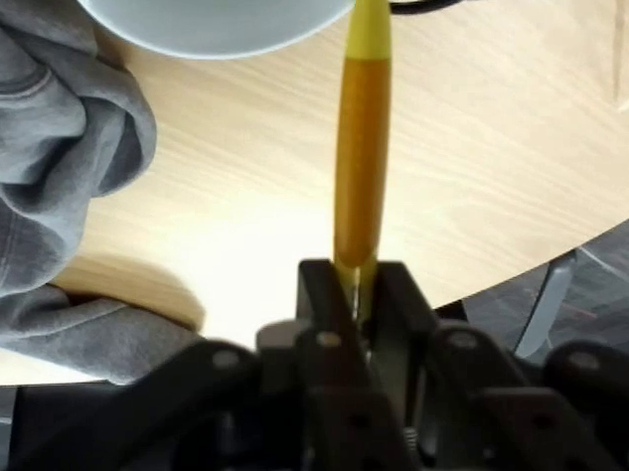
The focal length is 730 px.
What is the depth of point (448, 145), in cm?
47.1
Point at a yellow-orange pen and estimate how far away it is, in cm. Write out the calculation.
Location: (364, 149)
Edge pixels: (336, 146), (388, 149)
Apparent size = sqrt((388 - 336)^2 + (149 - 146)^2) = 52 px
Real size ≈ 1.1 cm
Distance = focal length * real size / apparent size = 730 * 1.1 / 52 = 15.4 cm
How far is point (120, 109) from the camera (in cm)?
34.0
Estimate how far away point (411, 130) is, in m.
0.451
